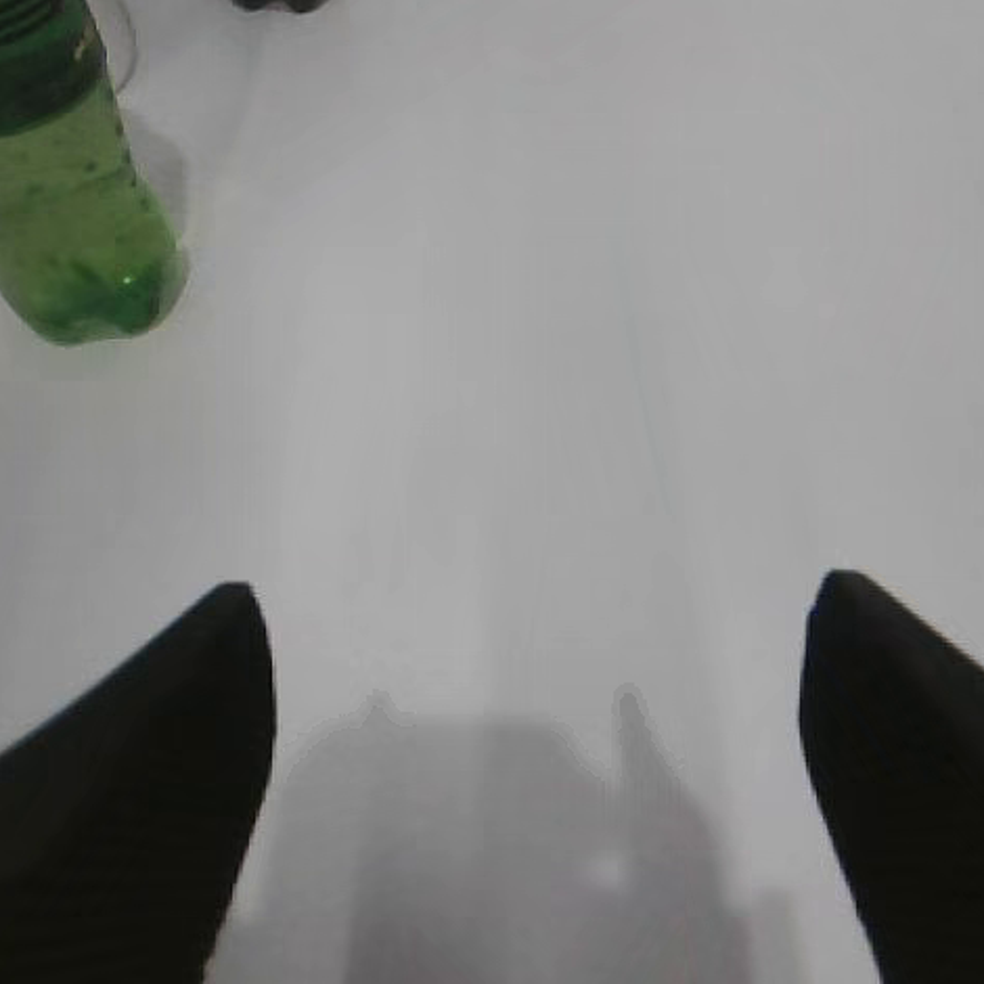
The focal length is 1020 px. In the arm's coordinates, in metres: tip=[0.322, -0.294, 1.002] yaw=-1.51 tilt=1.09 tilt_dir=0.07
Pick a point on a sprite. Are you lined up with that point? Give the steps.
Sprite: at (47, 179)
Spot straight below the gripper: (554, 970)
Offset right in the image ≈ -0.143 m
Offset up in the image ≈ 0.198 m
Image right, in the arm's axes = (cos(yaw), sin(yaw)) = (cos(-1.51), sin(-1.51)) = (0.061, -0.998)
Image up, in the arm's axes = (-sin(yaw), cos(yaw)) = (0.998, 0.061)
Move = offset right · image right + offset up · image up = -0.143 · (0.061, -0.998) + 0.198 · (0.998, 0.061) = (0.189, 0.155) m
New position = tip + move = (0.322, -0.294) + (0.189, 0.155) = (0.511, -0.139) m
Length of the move = √(0.189² + 0.155²) = 0.244 m
Lined up (within 0.02 m)? 0.244 ≥ 0.02, so no
